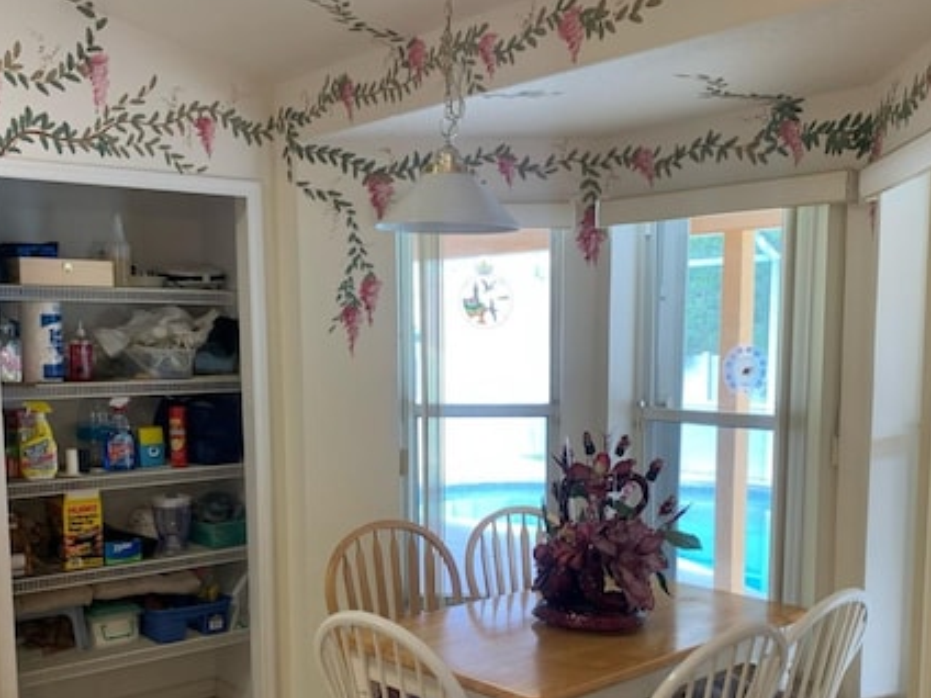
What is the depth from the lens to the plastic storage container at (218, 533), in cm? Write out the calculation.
Opposite edges: (191, 535), (245, 532)
Actual size across the line of sight ~ 20.9 cm
Size in the image = sqrt((245 - 191)**2 + (535 - 532)**2) = 54 px
Focal length ~ 1030 px
Distance from the camera = focal length * actual size / size in the image = 1030 * 20.9 / 54 = 398.6 cm
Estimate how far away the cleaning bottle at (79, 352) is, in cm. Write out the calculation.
Opposite edges: (80, 322), (80, 381)
Actual size across the line of sight ~ 20.9 cm
Size in the image = 381 - 322 = 59 px
Distance from the camera = focal length * actual size / size in the image = 1030 * 20.9 / 59 = 364.9 cm
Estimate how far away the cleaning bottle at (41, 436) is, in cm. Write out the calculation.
Opposite edges: (38, 401), (38, 480)
Actual size across the line of sight ~ 26.5 cm
Size in the image = 480 - 401 = 79 px
Distance from the camera = focal length * actual size / size in the image = 1030 * 26.5 / 79 = 345.5 cm
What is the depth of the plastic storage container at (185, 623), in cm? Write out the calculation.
Opposite edges: (139, 627), (230, 611)
Actual size across the line of sight ~ 35.2 cm
Size in the image = sqrt((230 - 139)**2 + (627 - 611)**2) = 92 px
Distance from the camera = focal length * actual size / size in the image = 1030 * 35.2 / 92 = 394.1 cm
